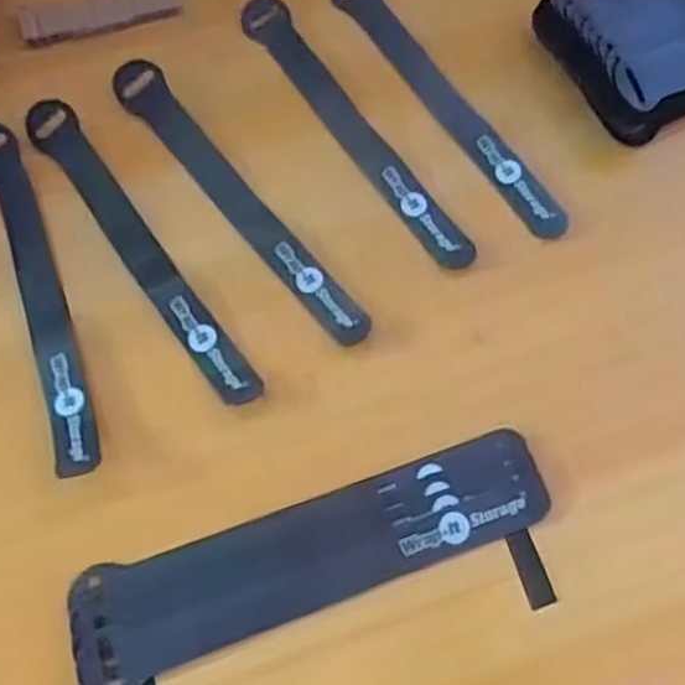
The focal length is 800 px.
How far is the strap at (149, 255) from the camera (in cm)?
39.7
